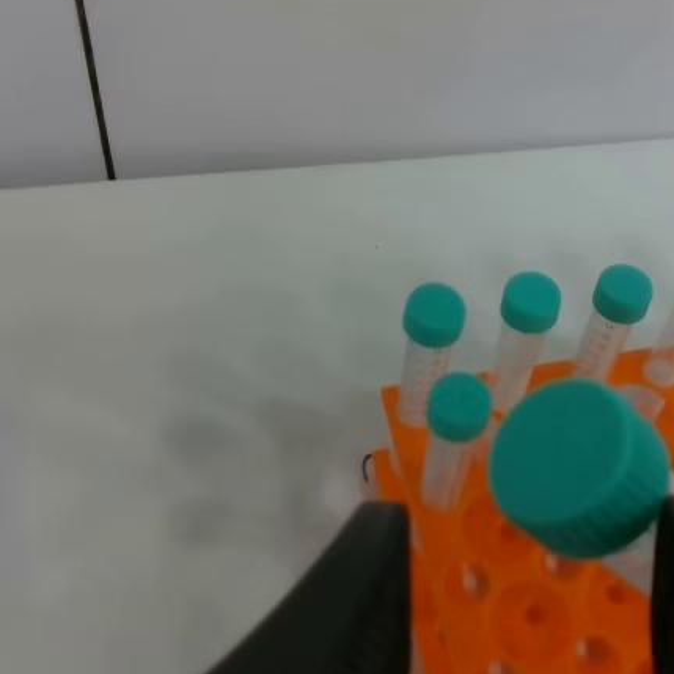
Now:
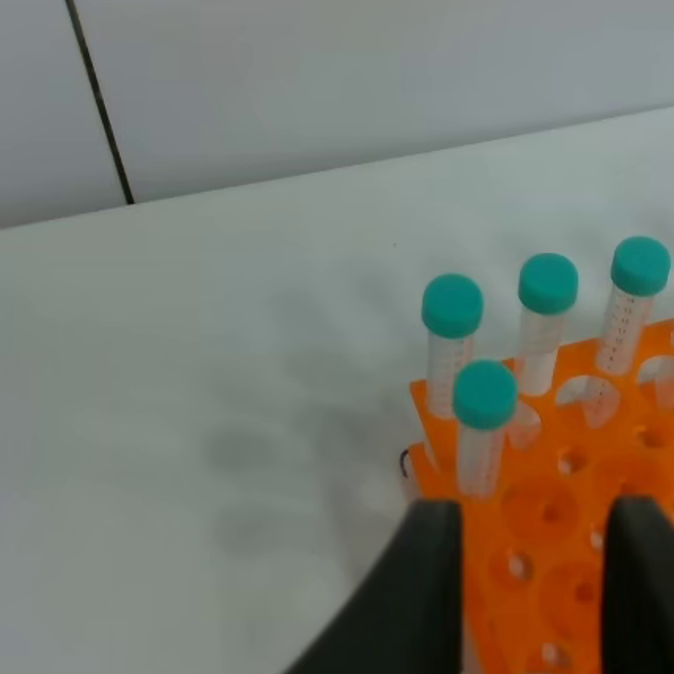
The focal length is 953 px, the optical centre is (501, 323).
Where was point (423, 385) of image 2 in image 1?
[395, 391]
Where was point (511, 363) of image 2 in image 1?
[486, 377]
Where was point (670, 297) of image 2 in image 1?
[647, 327]
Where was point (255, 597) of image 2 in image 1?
[205, 588]
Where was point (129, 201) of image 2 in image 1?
[111, 177]
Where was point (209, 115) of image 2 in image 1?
[205, 101]
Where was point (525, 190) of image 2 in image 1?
[512, 208]
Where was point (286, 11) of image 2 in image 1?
[294, 7]
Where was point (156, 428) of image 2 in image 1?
[121, 409]
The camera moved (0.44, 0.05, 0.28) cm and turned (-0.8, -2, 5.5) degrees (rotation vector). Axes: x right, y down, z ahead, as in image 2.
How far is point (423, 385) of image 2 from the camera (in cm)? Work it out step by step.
Match in image 1: (395, 391)
Lens distortion: small
With the camera's turn undone = (395, 391) rotated by (0.8, 2, -5.5) degrees = (435, 386)
Shift in x = 435 - 423 = 12 px
Pixels from centre = 435 - 501 = -66 px
Depth = (focal length * move right - pixels from centre * move ahead) / shift = (953 * 0.44 - (-66) * 0.28) / 12 = (419.32 - (-18.48)) / 12 = 437.8 / 12 = 36.5 cm
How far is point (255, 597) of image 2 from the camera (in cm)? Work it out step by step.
Match in image 1: (205, 588)
Lens distortion: small
With the camera's turn undone = (205, 588) rotated by (0.8, 2, -5.5) degrees = (268, 596)
Shift in x = 268 - 255 = 13 px
Pixels from centre = 268 - 501 = -233 px
Depth = (focal length * move right - pixels from centre * move ahead) / shift = (953 * 0.44 - (-233) * 0.28) / 13 = (419.32 - (-65.24)) / 13 = 484.56 / 13 = 37.3 cm
